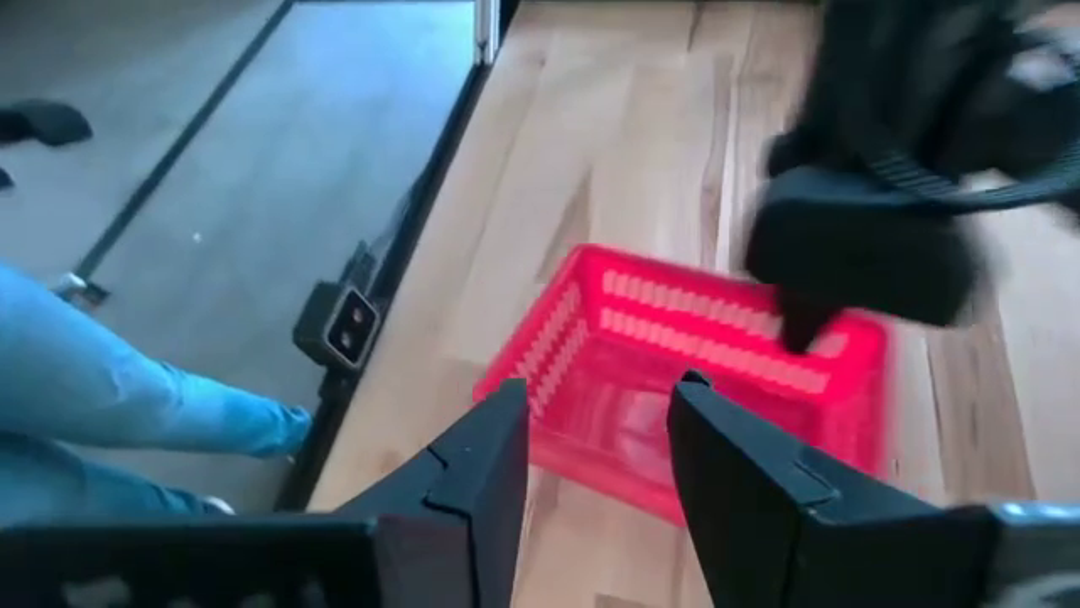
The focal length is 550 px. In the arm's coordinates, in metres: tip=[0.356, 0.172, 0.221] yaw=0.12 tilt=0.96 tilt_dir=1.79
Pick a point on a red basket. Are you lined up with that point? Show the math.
Red basket: at (635, 320)
Spot straight below the gripper: (629, 574)
Gap right in the picture: about 0.016 m
Gap up in the picture: about 0.144 m
Picture right, in the arm's axes = (cos(yaw), sin(yaw)) = (cos(0.12), sin(0.12)) = (0.993, 0.120)
Picture up, in the arm's axes = (-sin(yaw), cos(yaw)) = (-0.120, 0.993)
Move = gap right * picture right + gap up * picture up = 0.016 * (0.993, 0.120) + 0.144 * (-0.120, 0.993) = (-0.001, 0.145) m
New position = tip + move = (0.356, 0.172) + (-0.001, 0.145) = (0.355, 0.317) m
Length of the move = sqrt((-0.001)^2 + 0.145^2) = 0.145 m
Lined up (within 0.02 m)? 0.145 >= 0.02, so no
